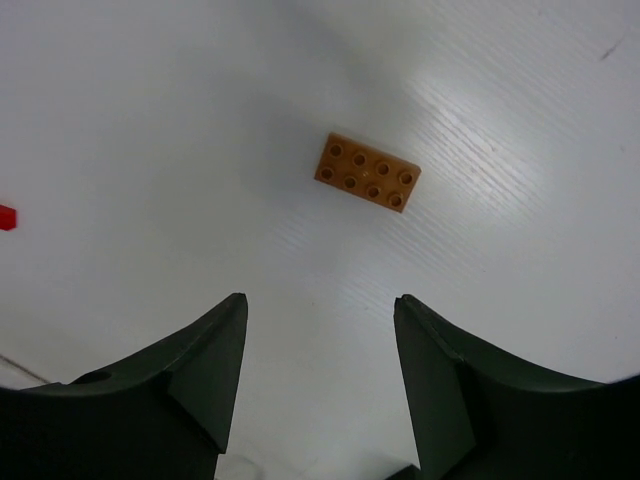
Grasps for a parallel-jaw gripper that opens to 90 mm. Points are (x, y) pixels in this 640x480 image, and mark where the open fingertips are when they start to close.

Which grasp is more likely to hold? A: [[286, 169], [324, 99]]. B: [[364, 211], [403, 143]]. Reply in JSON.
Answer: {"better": "B", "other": "misses"}

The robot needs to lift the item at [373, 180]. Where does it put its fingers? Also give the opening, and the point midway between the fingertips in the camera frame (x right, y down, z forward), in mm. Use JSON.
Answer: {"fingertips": [[351, 209], [383, 132]], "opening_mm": 55, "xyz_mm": [26, -48, 261]}

